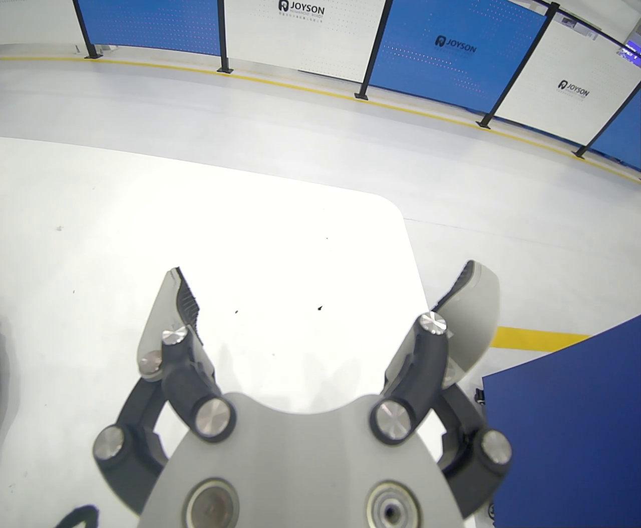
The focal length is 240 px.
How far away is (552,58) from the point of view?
1962 millimetres

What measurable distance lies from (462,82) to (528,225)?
1.63 metres

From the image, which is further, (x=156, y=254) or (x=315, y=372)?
(x=156, y=254)

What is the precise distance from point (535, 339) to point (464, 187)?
1095mm

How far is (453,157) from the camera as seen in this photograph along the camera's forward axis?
1.95 metres

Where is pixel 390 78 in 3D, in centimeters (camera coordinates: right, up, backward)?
(78.0, 172.3, -225.3)

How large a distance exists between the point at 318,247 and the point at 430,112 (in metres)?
2.91

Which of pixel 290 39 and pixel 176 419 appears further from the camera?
pixel 290 39

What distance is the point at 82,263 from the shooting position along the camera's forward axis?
267mm

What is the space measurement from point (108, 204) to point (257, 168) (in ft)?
3.92

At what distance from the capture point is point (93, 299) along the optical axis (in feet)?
0.80

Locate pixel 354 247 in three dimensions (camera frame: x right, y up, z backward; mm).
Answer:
(63, 10, -349)

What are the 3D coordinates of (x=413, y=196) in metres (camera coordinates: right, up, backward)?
(0.664, 0.381, -1.534)

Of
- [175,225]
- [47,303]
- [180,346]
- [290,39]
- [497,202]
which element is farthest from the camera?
[290,39]

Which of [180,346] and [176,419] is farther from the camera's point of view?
[176,419]

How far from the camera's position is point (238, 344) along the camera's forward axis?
0.790 feet

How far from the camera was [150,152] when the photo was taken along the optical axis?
1.37 metres

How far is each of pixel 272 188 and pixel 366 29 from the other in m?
2.49

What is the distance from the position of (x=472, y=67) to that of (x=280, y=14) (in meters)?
1.83

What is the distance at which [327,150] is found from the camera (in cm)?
167.5

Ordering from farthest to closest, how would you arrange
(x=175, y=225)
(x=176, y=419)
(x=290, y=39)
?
(x=290, y=39) > (x=175, y=225) > (x=176, y=419)

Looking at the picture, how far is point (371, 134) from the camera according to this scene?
75.91 inches

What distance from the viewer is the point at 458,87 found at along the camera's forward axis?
2.25 meters
